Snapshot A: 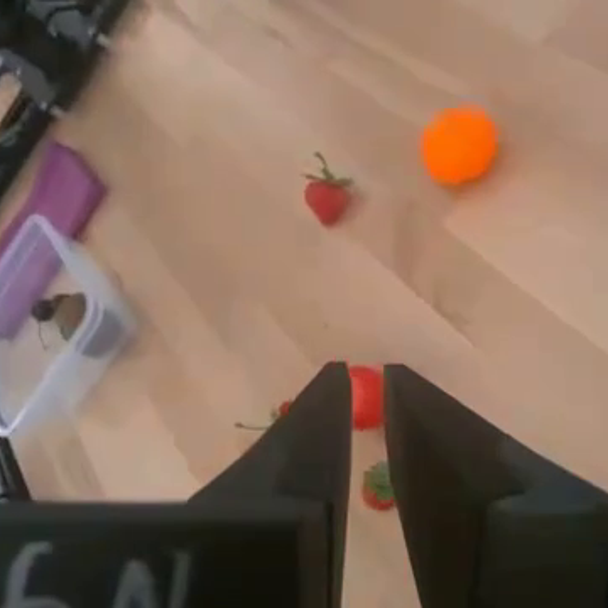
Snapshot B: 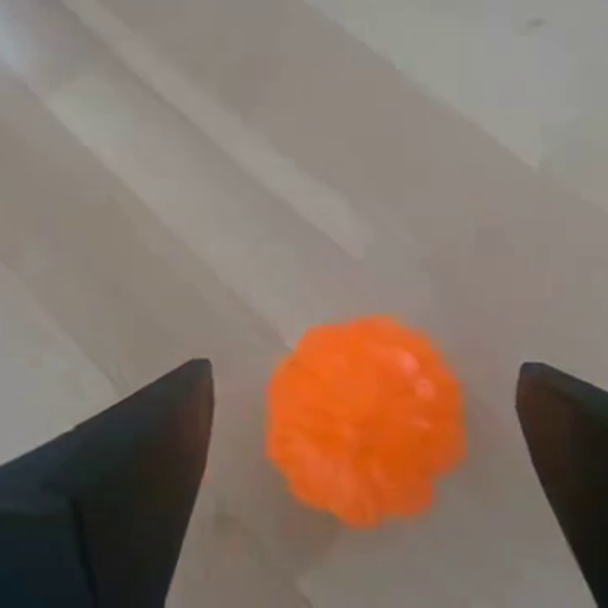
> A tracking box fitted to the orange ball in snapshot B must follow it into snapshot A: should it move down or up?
up
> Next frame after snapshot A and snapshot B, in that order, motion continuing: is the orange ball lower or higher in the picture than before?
lower
